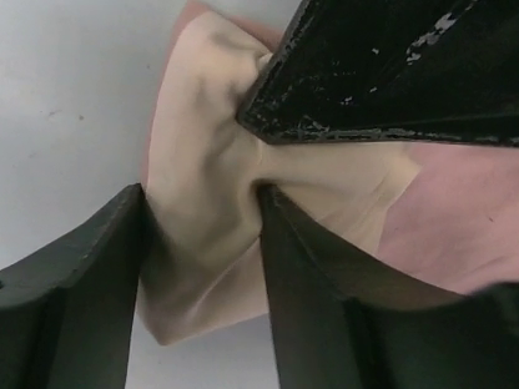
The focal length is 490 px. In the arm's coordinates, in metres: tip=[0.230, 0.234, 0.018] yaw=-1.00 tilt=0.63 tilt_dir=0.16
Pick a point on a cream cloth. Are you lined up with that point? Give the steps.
Cream cloth: pixel (201, 287)
Where the gripper would land, going straight down: (198, 192)
Gap right in the image ≈ -0.004 m
Gap up in the image ≈ -0.023 m
Image right, in the arm's axes = (cos(yaw), sin(yaw)) = (cos(-1.00), sin(-1.00)) = (0.540, -0.841)
Image up, in the arm's axes = (-sin(yaw), cos(yaw)) = (0.841, 0.540)
Move = gap right × image right + gap up × image up = -0.004 × (0.540, -0.841) + (-0.023) × (0.841, 0.540) = (-0.022, -0.009) m
Goal = tip + move = (0.230, 0.234) + (-0.022, -0.009) = (0.208, 0.225) m
Length of the move = √((-0.022)² + (-0.009)²) = 0.024 m
Lined up (within 0.02 m)? 0.024 ≥ 0.02, so no
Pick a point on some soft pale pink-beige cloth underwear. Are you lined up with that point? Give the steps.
Soft pale pink-beige cloth underwear: pixel (484, 216)
Where the gripper would land, going straight down: (198, 192)
Gap right in the image ≈ 0.110 m
Gap up in the image ≈ -0.023 m
Image right, in the arm's axes = (cos(yaw), sin(yaw)) = (cos(-1.00), sin(-1.00)) = (0.540, -0.841)
Image up, in the arm's axes = (-sin(yaw), cos(yaw)) = (0.841, 0.540)
Move = gap right × image right + gap up × image up = 0.110 × (0.540, -0.841) + (-0.023) × (0.841, 0.540) = (0.040, -0.105) m
Goal = tip + move = (0.230, 0.234) + (0.040, -0.105) = (0.270, 0.129) m
Length of the move = √(0.040² + (-0.105)²) = 0.112 m
Lined up (within 0.02 m)? 0.112 ≥ 0.02, so no
